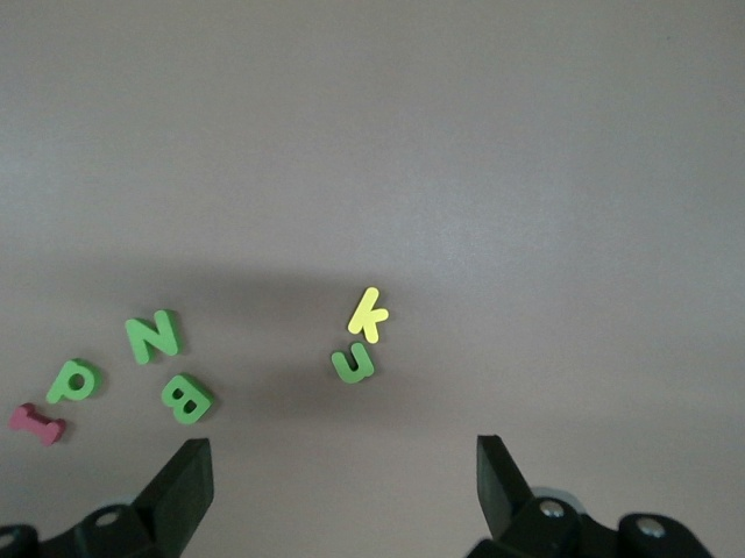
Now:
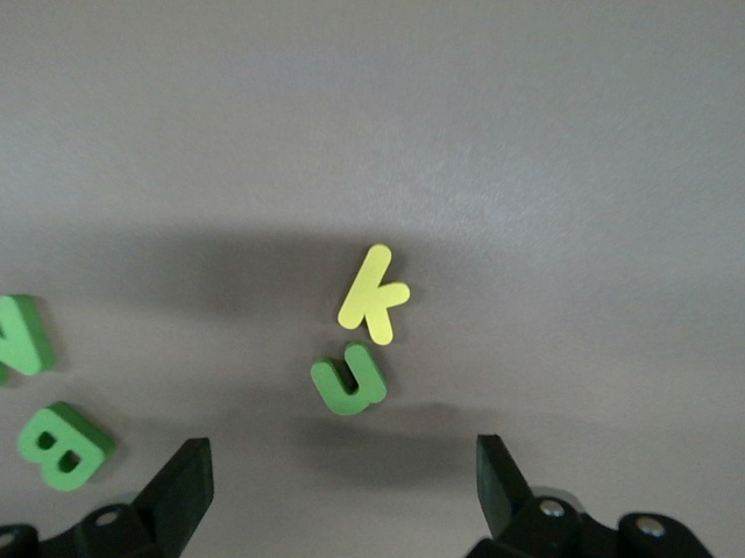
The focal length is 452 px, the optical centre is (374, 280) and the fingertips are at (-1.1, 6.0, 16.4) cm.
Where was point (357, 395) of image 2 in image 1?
[357, 371]
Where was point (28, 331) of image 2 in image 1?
[172, 331]
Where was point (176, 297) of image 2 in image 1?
[252, 312]
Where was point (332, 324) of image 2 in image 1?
[344, 331]
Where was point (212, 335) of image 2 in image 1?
[272, 335]
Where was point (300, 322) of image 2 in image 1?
[325, 329]
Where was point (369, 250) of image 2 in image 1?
[366, 290]
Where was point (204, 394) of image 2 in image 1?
[267, 369]
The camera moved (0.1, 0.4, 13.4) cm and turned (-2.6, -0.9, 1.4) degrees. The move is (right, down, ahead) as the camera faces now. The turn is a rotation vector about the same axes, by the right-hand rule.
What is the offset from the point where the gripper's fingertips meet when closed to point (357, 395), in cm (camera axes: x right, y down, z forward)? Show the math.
In image 1: (357, 371)
Lens distortion: small
Without the rotation = (357, 371) rotated by (2.6, 0.9, -1.4) degrees = (366, 350)
Disparity in y = 350 - 395 = -45 px
Pixels from centre = 350 - 280 = 70 px
Depth = (focal length * move down - pixels from centre * move ahead) / disparity = (452 * 0.4 - 70 * 13.4) / (-45) = (180.8 - 938) / (-45) = -757.2 / (-45) = 16.8 cm
Right of the camera = (x - centre x) * depth / focal length = (357 - 374) * 16.8 / 452 = -0.6 cm
Down from the camera = (y - centre y) * depth / focal length = (395 - 280) * 16.8 / 452 = 4.3 cm
Offset = (right, down, depth) - fingertips = (-0.6, 4.3, 16.8) - (-1.1, 6.0, 16.4) = (0.5, -1.7, 0.4) cm
Is that point where the fingertips would close? maybe
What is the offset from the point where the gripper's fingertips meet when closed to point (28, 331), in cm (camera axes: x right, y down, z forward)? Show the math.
In image 1: (172, 331)
Lens distortion: small
Without the rotation = (172, 331) rotated by (2.6, 0.9, -1.4) degrees = (182, 315)
Disparity in x = 182 - 28 = 154 px
Pixels from centre = 182 - 374 = -192 px
Depth = (focal length * move right - pixels from centre * move ahead) / disparity = (452 * 0.1 - (-192) * 13.4) / 154 = (45.2 - (-2572.8)) / 154 = 2618 / 154 = 17.0 cm
Right of the camera ≈ -13.2 cm
Down from the camera ≈ 1.9 cm
Offset = (right, down, depth) - fingertips = (-13.2, 1.9, 17.0) - (-1.1, 6.0, 16.4) = (-12.1, -4.1, 0.6) cm
Is that point where the fingertips would close? no
